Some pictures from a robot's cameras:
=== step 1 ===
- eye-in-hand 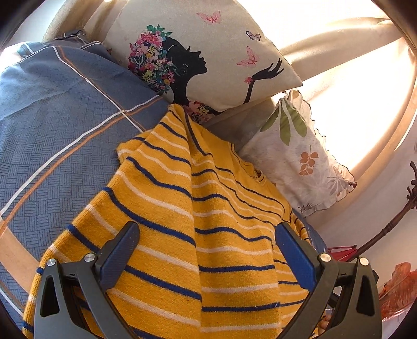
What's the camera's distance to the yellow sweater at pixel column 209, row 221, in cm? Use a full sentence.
The camera's distance to the yellow sweater at pixel column 209, row 221 comes out to 16.2 cm.

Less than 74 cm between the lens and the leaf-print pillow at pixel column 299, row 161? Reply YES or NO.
YES

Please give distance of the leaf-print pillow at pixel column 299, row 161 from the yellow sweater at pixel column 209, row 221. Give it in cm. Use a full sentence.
The distance separating the leaf-print pillow at pixel column 299, row 161 and the yellow sweater at pixel column 209, row 221 is roughly 34.5 cm.

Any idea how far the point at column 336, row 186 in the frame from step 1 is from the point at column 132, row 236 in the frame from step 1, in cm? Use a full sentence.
Between the point at column 336, row 186 in the frame from step 1 and the point at column 132, row 236 in the frame from step 1, the distance is 61.5 cm.

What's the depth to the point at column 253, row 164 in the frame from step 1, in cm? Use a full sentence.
The z-distance from the camera to the point at column 253, row 164 in the frame from step 1 is 43.2 cm.

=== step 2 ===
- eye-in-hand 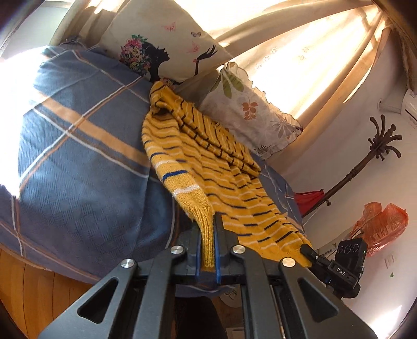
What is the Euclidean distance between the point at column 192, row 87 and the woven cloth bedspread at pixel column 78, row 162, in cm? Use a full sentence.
A string stretched from the point at column 192, row 87 to the woven cloth bedspread at pixel column 78, row 162 would measure 52.7 cm.

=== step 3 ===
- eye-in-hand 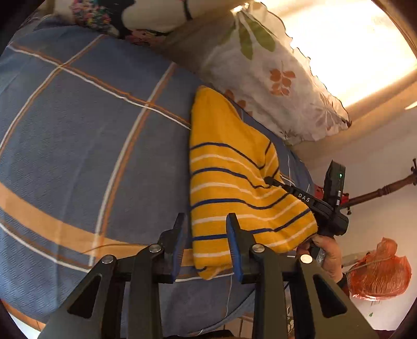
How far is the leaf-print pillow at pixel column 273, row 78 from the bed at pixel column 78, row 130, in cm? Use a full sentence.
The leaf-print pillow at pixel column 273, row 78 and the bed at pixel column 78, row 130 sit about 38.4 cm from each other.

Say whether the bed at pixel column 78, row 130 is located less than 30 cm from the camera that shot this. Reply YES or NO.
YES

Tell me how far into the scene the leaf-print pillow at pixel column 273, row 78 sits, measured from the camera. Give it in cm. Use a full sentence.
The camera sees the leaf-print pillow at pixel column 273, row 78 at a depth of 29.4 cm.

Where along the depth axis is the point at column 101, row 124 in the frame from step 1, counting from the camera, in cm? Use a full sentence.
Judging by eye, the point at column 101, row 124 in the frame from step 1 is 14.9 cm from the camera.

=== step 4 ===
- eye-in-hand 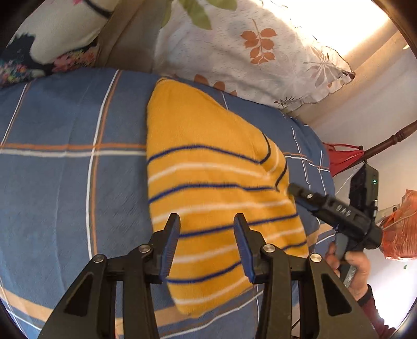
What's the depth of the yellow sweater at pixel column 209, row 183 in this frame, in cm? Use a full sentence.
The yellow sweater at pixel column 209, row 183 is at a depth of 16.0 cm.

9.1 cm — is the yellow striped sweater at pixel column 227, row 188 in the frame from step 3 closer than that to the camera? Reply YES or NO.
NO

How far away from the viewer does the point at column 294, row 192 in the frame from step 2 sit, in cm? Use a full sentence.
The range from the camera to the point at column 294, row 192 in the frame from step 2 is 105.4 cm.

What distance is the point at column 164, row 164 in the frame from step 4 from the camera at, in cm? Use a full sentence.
Relative to the camera, the point at column 164, row 164 in the frame from step 4 sits at a depth of 15.9 cm.

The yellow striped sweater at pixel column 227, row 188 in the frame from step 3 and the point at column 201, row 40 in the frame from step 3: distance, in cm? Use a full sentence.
As the crow flies, the yellow striped sweater at pixel column 227, row 188 in the frame from step 3 to the point at column 201, row 40 in the frame from step 3 is 34.6 cm.

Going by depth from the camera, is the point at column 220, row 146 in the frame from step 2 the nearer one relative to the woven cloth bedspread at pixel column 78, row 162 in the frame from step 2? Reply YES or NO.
NO

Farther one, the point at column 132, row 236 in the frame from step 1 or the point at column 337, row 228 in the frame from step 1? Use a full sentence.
Of the pair the point at column 132, row 236 in the frame from step 1 and the point at column 337, row 228 in the frame from step 1, the one farther out is the point at column 337, row 228 in the frame from step 1.

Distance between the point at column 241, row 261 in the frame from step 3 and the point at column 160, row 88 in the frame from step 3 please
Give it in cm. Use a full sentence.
A string stretched from the point at column 241, row 261 in the frame from step 3 to the point at column 160, row 88 in the frame from step 3 would measure 28.2 cm.

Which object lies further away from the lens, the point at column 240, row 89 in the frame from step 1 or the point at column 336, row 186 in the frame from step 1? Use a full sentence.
Between the point at column 240, row 89 in the frame from step 1 and the point at column 336, row 186 in the frame from step 1, the greater distance from the camera belongs to the point at column 336, row 186 in the frame from step 1.

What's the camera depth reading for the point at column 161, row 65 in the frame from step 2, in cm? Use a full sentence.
The camera's distance to the point at column 161, row 65 in the frame from step 2 comes out to 38.5 cm.

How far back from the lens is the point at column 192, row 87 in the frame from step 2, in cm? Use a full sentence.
The depth of the point at column 192, row 87 in the frame from step 2 is 55.0 cm.

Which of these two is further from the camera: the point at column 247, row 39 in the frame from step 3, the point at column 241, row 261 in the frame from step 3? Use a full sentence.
Ranking the point at column 247, row 39 in the frame from step 3 and the point at column 241, row 261 in the frame from step 3 by depth, the farther comes out as the point at column 247, row 39 in the frame from step 3.

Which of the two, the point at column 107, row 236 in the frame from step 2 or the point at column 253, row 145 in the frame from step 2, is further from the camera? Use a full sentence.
Seen from the camera, of the point at column 107, row 236 in the frame from step 2 and the point at column 253, row 145 in the frame from step 2 the further one is the point at column 253, row 145 in the frame from step 2.

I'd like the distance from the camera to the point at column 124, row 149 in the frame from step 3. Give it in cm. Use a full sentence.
Relative to the camera, the point at column 124, row 149 in the frame from step 3 sits at a depth of 18.7 cm.

